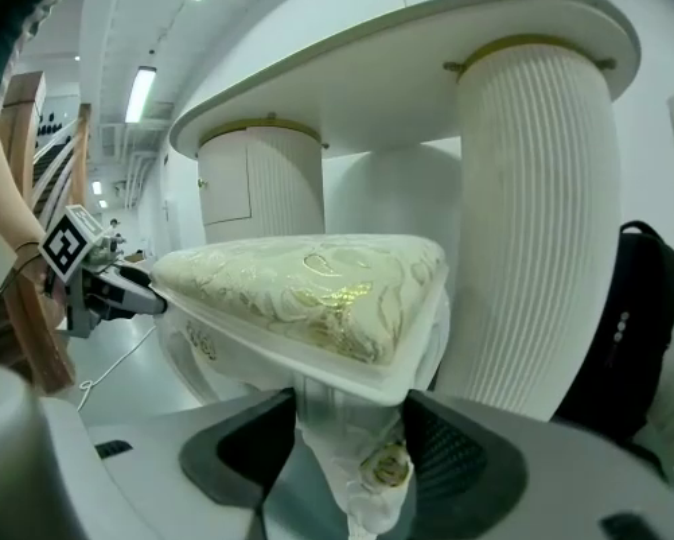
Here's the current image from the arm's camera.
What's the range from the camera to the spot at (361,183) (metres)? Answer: Looks like 0.822 metres.
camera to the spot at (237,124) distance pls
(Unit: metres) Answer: 0.431 metres.
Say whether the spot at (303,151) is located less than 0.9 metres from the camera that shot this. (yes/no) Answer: Yes.
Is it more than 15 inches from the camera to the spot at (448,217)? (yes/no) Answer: Yes.
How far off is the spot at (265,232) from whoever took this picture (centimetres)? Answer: About 49.8 centimetres.
